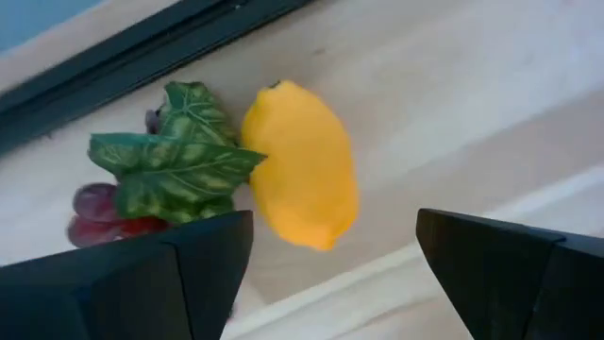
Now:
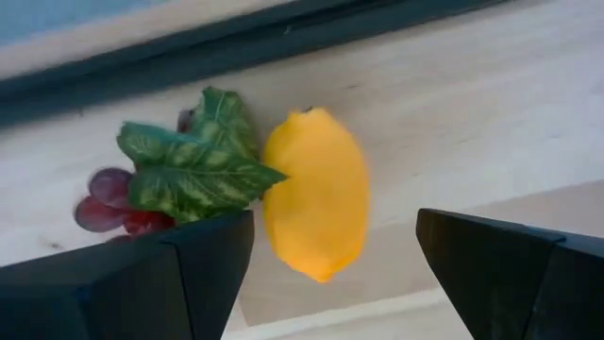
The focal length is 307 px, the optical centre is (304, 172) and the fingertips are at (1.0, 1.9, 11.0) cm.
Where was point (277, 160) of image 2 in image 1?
[255, 141]
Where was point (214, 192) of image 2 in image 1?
[198, 186]
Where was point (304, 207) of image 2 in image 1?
[292, 182]
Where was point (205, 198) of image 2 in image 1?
[191, 194]
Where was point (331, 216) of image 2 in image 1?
[319, 185]
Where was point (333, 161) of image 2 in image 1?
[311, 130]
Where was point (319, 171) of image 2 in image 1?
[299, 143]
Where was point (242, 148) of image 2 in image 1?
[218, 137]
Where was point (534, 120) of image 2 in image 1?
[505, 47]
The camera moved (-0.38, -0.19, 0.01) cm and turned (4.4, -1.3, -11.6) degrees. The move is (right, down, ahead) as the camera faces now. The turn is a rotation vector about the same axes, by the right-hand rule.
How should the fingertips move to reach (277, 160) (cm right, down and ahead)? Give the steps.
Match in image 1: (255, 141)
Lens distortion: small
Without the rotation = (255, 141) rotated by (-4.4, 1.3, 11.6) degrees = (267, 156)
Shift in x = 267 - 277 = -10 px
Pixels from centre = 267 - 304 = -37 px
Depth = (focal length * move right - pixels from centre * move ahead) / shift = (307 * (-0.38) - (-37) * 0.01) / (-10) = (-116.66 - (-0.37)) / (-10) = -116.29 / (-10) = 11.6 cm
Right of the camera = (x - centre x) * depth / focal length = (277 - 304) * 11.6 / 307 = -1.0 cm
Down from the camera = (y - centre y) * depth / focal length = (160 - 172) * 11.6 / 307 = -0.5 cm
From the fingertips = (right, down, depth) - fingertips = (-1.0, -0.5, 11.6) - (1.0, 1.9, 11.0) = (-2.0, -2.4, 0.6) cm
Would the fingertips close on that exact spot? no
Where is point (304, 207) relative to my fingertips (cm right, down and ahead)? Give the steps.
Match in image 1: (292, 182)
Lens distortion: small
Without the rotation = (292, 182) rotated by (-4.4, 1.3, 11.6) degrees = (295, 204)
Shift in x = 295 - 304 = -9 px, too small to triangulate
Estimated depth: about 12.1 cm
Right of the camera = (x - centre x) * depth / focal length = (304 - 304) * 12.1 / 307 = 0.0 cm
Down from the camera = (y - centre y) * depth / focal length = (207 - 172) * 12.1 / 307 = 1.4 cm
From the fingertips = (right, down, depth) - fingertips = (0.0, 1.4, 12.1) - (1.0, 1.9, 11.0) = (-1.0, -0.5, 1.1) cm
Would the fingertips close on that exact spot? maybe
